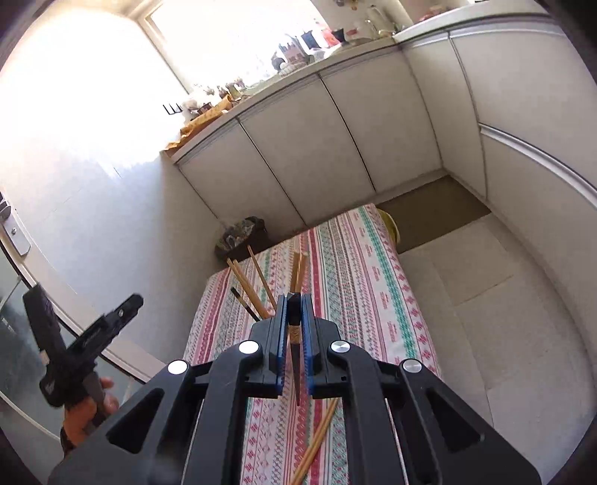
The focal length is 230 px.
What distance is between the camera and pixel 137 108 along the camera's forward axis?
2.634 ft

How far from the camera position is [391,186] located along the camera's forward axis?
1044mm

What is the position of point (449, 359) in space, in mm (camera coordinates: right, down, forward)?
(423, 307, 465)

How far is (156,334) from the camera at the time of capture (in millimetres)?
609

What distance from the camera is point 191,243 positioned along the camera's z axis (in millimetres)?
940

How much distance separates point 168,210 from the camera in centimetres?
86.8

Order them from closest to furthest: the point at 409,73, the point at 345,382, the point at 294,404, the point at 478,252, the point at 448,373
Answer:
the point at 345,382
the point at 294,404
the point at 448,373
the point at 478,252
the point at 409,73

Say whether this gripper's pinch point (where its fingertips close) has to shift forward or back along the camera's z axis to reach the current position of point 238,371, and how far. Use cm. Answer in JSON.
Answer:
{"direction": "back", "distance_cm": 6.4}

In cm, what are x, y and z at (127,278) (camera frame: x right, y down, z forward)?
(-53.3, 9.9, 58.8)

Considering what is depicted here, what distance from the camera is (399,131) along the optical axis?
86.2 centimetres

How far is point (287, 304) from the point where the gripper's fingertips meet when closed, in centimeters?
1.9

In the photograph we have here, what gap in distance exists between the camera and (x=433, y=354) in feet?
0.91

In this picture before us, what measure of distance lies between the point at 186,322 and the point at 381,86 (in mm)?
1223

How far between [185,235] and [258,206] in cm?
39.3

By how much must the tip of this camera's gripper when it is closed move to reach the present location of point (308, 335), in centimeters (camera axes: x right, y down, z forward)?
(0.4, -0.2, -4.3)

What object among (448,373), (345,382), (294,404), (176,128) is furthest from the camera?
(176,128)

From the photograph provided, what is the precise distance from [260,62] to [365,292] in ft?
5.09

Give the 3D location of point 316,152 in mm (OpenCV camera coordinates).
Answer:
(97, -418, 955)

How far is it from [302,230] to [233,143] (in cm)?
56.6

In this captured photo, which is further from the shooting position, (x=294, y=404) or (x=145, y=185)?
(x=145, y=185)

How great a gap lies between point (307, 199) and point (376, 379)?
1.08 metres

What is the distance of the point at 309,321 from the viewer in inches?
3.69

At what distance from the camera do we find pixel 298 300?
116mm

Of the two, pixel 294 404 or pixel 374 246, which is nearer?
pixel 294 404

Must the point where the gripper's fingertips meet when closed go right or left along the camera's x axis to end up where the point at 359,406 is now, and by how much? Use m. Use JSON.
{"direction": "right", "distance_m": 0.017}

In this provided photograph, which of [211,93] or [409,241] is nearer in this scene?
[409,241]

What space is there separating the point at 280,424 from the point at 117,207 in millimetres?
805
